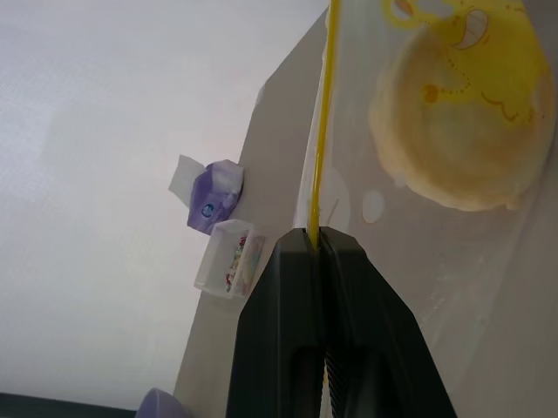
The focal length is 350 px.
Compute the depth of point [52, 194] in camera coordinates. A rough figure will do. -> 75 centimeters.
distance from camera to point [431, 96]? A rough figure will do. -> 16 centimeters.
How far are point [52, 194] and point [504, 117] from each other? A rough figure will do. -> 84 centimeters.
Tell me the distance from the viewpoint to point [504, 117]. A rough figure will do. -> 16 centimeters.
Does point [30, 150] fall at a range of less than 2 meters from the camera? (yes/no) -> Yes.
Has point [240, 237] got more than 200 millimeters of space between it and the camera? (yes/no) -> Yes.
